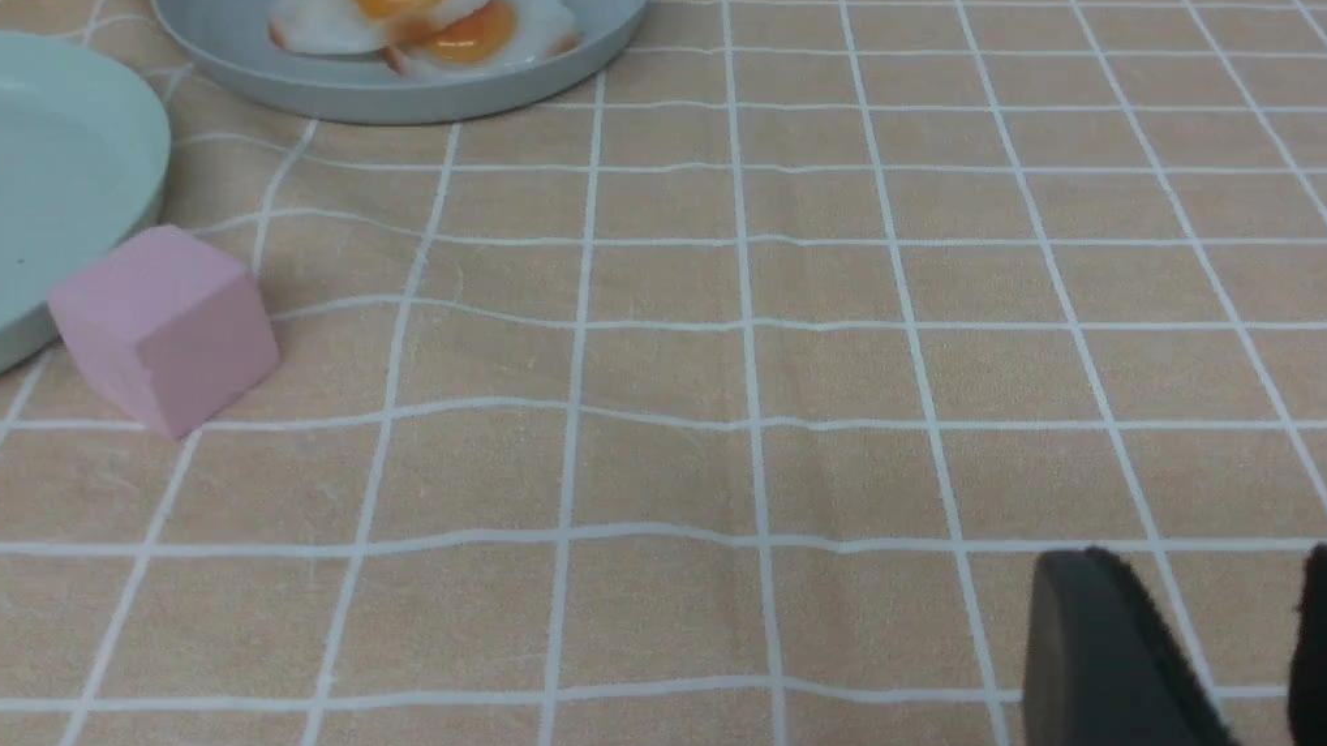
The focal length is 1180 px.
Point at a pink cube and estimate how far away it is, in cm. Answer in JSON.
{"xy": [164, 331], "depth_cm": 30.2}
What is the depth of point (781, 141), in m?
0.441
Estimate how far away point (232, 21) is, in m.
0.475
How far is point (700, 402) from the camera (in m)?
0.339
